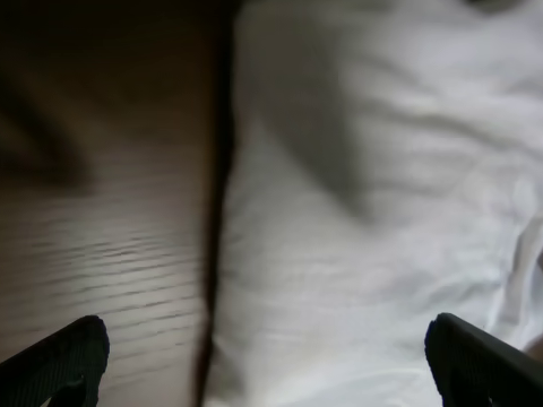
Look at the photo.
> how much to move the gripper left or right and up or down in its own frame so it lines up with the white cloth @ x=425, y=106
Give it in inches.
Right by 2.4 inches / up by 1.7 inches
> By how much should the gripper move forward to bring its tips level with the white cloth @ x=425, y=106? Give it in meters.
Approx. 0.074 meters
